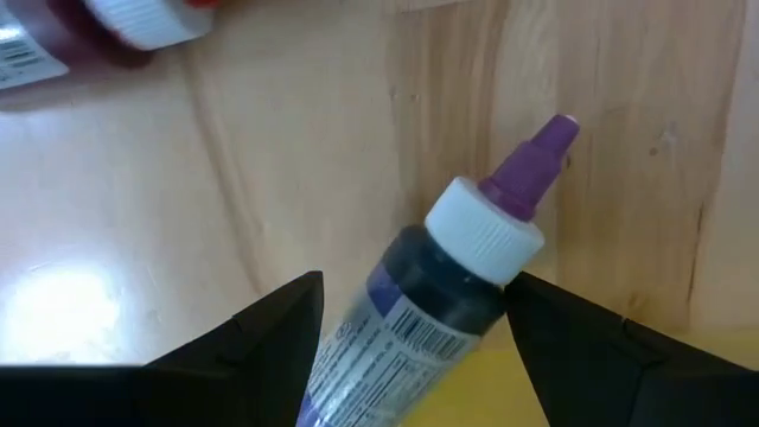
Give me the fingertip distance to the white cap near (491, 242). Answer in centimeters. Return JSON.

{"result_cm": 3.4}

